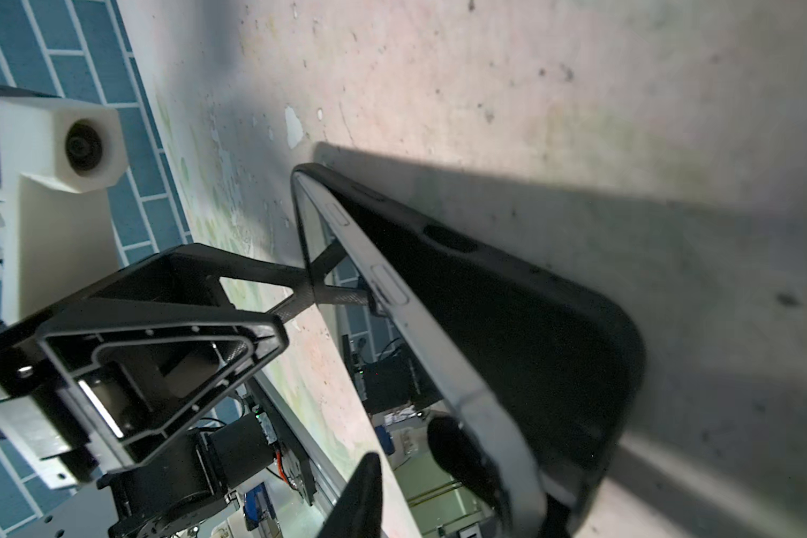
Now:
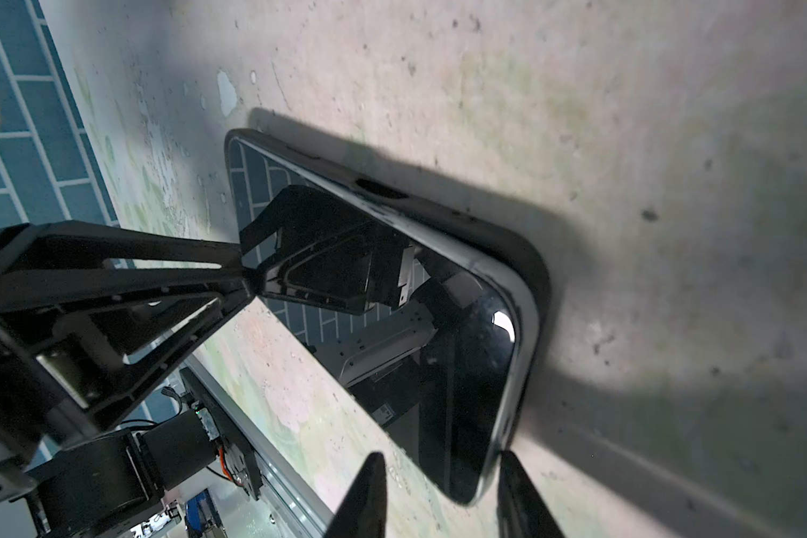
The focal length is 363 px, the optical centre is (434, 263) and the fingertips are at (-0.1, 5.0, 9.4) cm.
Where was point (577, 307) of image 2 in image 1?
[681, 387]
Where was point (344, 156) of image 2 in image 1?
[411, 197]
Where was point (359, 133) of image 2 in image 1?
[427, 176]
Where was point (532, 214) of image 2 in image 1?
[629, 280]
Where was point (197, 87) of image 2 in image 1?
[265, 120]
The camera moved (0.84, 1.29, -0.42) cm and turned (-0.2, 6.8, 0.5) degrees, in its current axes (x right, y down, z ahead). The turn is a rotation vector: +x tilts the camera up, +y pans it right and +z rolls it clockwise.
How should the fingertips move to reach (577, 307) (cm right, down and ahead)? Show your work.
Same point in image 1: (681, 387)
Lens distortion: small
Corrected for the turn = (681, 387) rotated by (0.2, -6.8, -0.5) degrees = (623, 375)
Parallax in y = 375 - 307 = 68 px
Pixels from centre = 375 - 263 = 112 px
Depth = (focal length × move down - pixels from centre × move ahead) / parallax = (363 × 1.29 - 112 × (-0.42)) / 68 = (468.27 - (-47.04)) / 68 = 515.31 / 68 = 7.6 cm
Right of the camera = (x - centre x) × depth / focal length = (577 - 434) × 7.6 / 363 = 3.0 cm
Down from the camera = (y - centre y) × depth / focal length = (307 - 263) × 7.6 / 363 = 0.9 cm
From the fingertips = (right, down, depth) - fingertips = (3.0, 0.9, 7.6) - (-0.1, 5.0, 9.4) = (3.1, -4.1, -1.8) cm
Would closing now pinch that exact spot? no
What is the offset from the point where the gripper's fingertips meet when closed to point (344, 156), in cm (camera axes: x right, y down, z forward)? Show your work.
Same point in image 1: (411, 197)
Lens distortion: small
Corrected for the turn = (411, 197) rotated by (0.2, -6.8, -0.5) degrees = (367, 195)
Parallax in y = 195 - 156 = 39 px
Pixels from centre = 195 - 263 = -68 px
Depth = (focal length × move down - pixels from centre × move ahead) / parallax = (363 × 1.29 - (-68) × (-0.42)) / 39 = (468.27 - 28.56) / 39 = 439.71 / 39 = 11.3 cm
Right of the camera ≈ -2.8 cm
Down from the camera ≈ -3.1 cm
From the fingertips = (right, down, depth) - fingertips = (-2.8, -3.1, 11.3) - (-0.1, 5.0, 9.4) = (-2.7, -8.1, 1.9) cm
Would closing now pinch that exact spot? no
